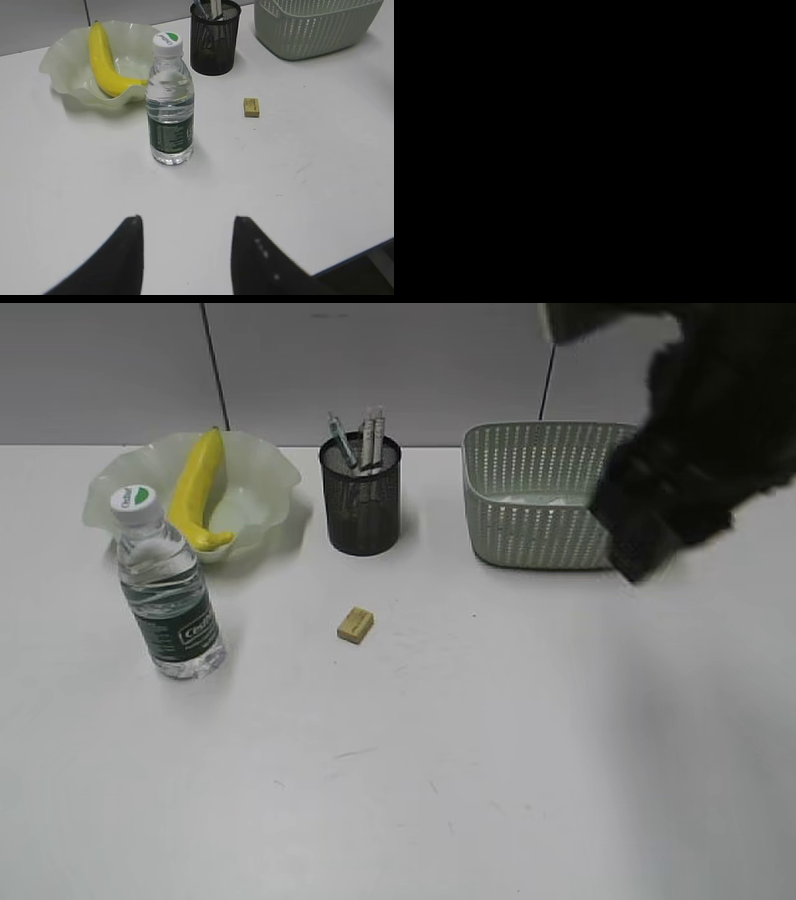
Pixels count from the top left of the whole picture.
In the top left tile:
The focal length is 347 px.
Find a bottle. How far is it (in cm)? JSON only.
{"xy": [170, 105], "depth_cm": 38.1}
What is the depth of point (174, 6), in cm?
71.6
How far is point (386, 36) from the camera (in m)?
0.680
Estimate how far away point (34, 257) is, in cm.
37.1
